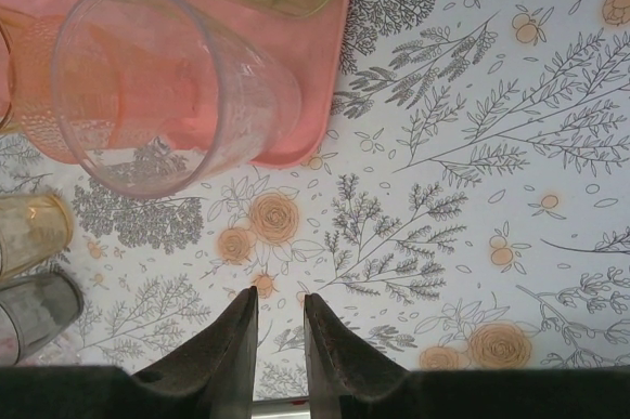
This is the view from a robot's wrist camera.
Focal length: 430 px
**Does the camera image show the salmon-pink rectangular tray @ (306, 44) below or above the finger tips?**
above

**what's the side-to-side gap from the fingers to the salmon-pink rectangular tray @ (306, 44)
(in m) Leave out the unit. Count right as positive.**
0.014

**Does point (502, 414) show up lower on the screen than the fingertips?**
yes

